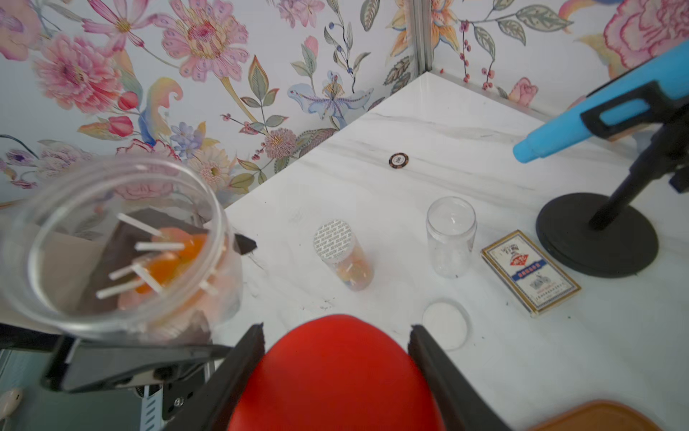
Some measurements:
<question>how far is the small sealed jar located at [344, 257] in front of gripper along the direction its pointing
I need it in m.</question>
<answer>Approximately 0.182 metres.</answer>
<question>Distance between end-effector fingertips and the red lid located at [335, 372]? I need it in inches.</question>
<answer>Around 0.8 inches, I'd say.</answer>
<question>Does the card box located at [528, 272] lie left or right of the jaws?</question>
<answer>For the card box located at [528, 272], it's right.</answer>
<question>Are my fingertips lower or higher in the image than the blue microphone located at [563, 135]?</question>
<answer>In the image, the fingertips appear lower than the blue microphone located at [563, 135].</answer>
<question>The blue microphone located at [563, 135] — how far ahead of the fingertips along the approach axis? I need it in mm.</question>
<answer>Around 179 millimetres forward.</answer>
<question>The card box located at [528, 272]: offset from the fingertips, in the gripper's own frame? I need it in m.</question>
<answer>In the end effector's frame, the offset from the fingertips to the card box located at [528, 272] is 0.242 metres to the right, 0.118 metres down and 0.178 metres forward.</answer>
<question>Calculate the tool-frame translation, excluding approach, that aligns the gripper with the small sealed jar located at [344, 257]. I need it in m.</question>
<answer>It's 0.008 metres to the right and 0.100 metres down.</answer>
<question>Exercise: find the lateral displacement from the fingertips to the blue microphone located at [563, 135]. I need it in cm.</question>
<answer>Close to 22.1 centimetres to the right.</answer>
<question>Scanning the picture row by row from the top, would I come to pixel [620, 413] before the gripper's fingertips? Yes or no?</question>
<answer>No.</answer>
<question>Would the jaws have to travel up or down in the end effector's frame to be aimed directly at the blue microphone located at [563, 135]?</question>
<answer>For pointing at the blue microphone located at [563, 135], the required vertical shift in the gripper frame is up.</answer>
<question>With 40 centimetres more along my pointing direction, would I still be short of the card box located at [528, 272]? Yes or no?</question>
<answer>No</answer>
